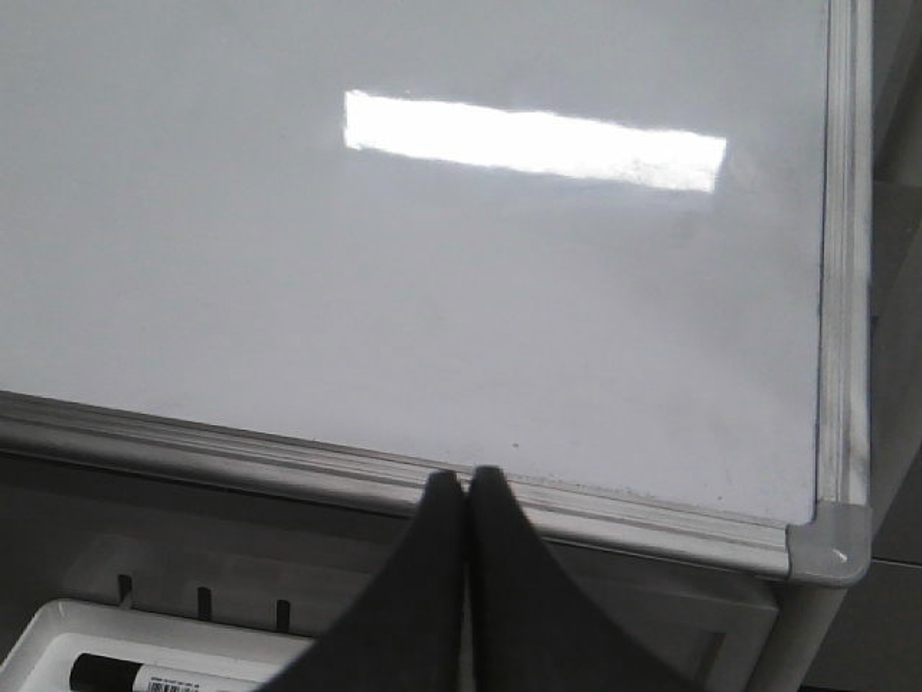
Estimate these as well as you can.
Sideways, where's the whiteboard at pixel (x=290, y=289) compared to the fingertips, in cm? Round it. Should be 7 cm to the left.
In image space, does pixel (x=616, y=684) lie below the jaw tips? Yes.
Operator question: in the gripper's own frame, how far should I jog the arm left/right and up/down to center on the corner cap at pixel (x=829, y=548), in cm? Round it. Shift 14 cm to the right and 10 cm down.
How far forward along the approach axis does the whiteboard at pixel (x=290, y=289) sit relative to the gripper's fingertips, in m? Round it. 0.18 m forward.
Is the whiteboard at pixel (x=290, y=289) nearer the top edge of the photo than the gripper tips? Yes.
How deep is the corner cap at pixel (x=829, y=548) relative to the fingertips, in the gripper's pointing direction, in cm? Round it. That'd be 12 cm.
